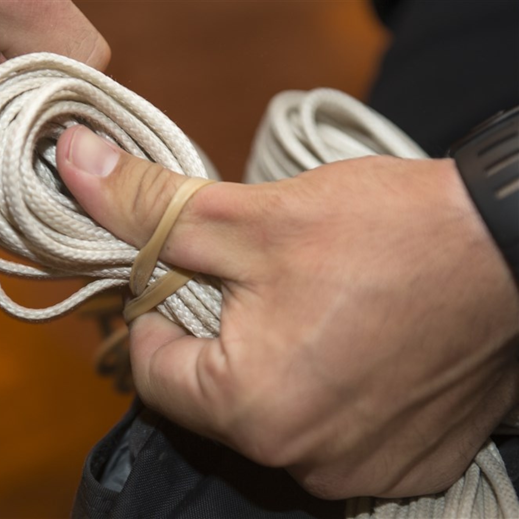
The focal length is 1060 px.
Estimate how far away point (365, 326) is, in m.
0.30
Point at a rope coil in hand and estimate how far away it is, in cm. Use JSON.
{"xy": [32, 186], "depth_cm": 31.6}
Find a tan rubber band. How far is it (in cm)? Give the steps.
Pixel: (151, 256)
Endpoints: (131, 320), (192, 177)
Apparent size = sqrt((192 - 131)^2 + (320 - 177)^2) = 155 px
Physical size ≈ 4.8 cm
Distance = focal length * physical size / apparent size = 1060 * 4.8 / 155 = 32.8 cm
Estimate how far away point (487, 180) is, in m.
0.29
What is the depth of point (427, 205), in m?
0.30
